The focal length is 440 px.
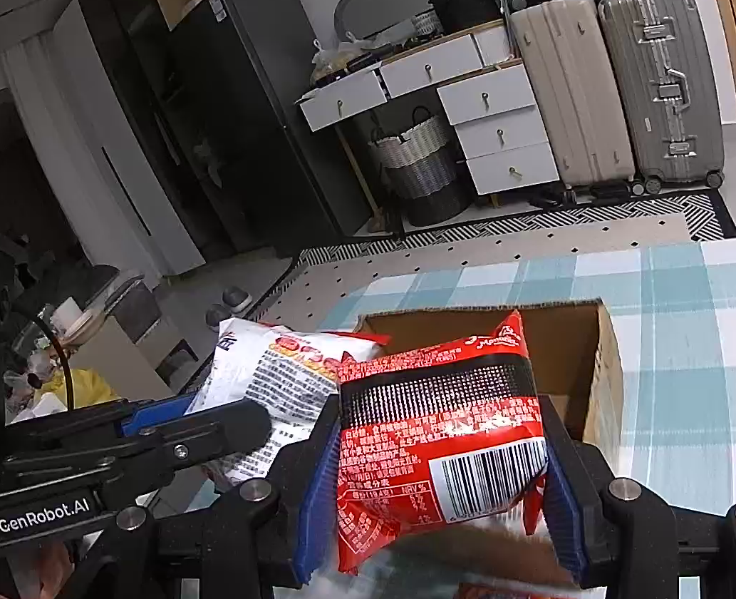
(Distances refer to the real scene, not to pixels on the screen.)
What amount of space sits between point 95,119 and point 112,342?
2813 millimetres

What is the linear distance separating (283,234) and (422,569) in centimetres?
259.9

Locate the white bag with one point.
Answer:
(274, 369)

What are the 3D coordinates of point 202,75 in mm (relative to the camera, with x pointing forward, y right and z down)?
(2203, -1014, -1281)

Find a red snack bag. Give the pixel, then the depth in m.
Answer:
[438,435], 0.098 m

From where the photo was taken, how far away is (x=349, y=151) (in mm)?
2198

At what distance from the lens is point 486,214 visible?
1.921 m

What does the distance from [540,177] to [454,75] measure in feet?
1.826

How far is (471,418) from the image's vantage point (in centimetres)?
9.8

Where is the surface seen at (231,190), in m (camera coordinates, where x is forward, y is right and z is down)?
(2.833, -0.943, -0.727)

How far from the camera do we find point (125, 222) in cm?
353.5

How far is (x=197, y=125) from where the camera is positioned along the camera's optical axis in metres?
2.643

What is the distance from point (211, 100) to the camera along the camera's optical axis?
2305 millimetres

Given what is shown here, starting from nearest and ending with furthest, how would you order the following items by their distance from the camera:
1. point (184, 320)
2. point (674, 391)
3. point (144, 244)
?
point (674, 391) < point (184, 320) < point (144, 244)

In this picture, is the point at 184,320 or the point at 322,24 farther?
the point at 184,320

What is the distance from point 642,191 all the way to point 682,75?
49.9cm

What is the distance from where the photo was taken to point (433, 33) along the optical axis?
1664mm

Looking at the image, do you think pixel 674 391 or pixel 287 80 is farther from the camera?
pixel 287 80

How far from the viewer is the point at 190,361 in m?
2.207
